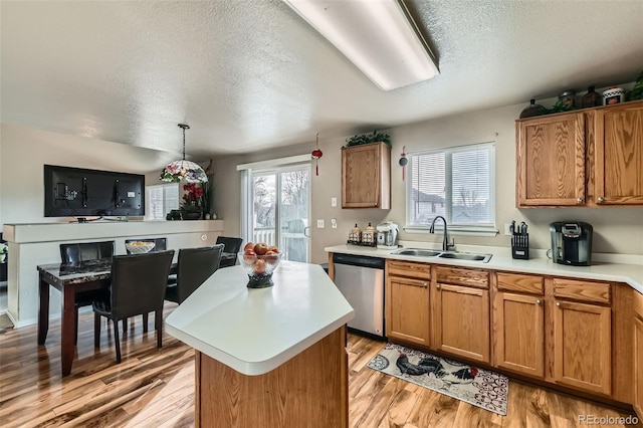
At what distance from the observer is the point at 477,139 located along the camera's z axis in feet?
9.05

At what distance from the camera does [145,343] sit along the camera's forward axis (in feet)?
9.21

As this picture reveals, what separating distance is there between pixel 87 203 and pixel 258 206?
9.32 feet

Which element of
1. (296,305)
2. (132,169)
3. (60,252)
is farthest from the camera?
(132,169)

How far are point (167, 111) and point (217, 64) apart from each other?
1.19 meters

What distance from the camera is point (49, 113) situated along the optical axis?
277cm

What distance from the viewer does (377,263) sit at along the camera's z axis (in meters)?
2.82

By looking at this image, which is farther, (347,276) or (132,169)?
(132,169)

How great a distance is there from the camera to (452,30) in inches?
60.6

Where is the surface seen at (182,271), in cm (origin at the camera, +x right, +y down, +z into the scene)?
(-137, 57, 278)

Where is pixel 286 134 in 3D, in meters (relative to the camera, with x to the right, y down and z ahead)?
(-0.44, -1.01, 3.59)

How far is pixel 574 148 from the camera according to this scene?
6.96ft

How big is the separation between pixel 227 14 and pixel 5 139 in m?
6.03

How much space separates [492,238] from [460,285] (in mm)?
700

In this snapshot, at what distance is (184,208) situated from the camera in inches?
199

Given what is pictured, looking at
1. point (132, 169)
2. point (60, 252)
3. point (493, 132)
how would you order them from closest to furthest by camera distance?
point (493, 132) < point (60, 252) < point (132, 169)

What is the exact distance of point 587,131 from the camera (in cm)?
208

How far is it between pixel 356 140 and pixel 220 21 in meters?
2.09

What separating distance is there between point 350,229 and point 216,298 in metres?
2.47

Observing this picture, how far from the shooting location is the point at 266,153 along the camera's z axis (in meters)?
4.51

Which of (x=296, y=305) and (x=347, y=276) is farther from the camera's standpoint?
(x=347, y=276)

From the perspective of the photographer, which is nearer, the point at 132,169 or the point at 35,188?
the point at 35,188

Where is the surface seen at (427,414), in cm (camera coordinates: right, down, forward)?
(68, 128, 181)
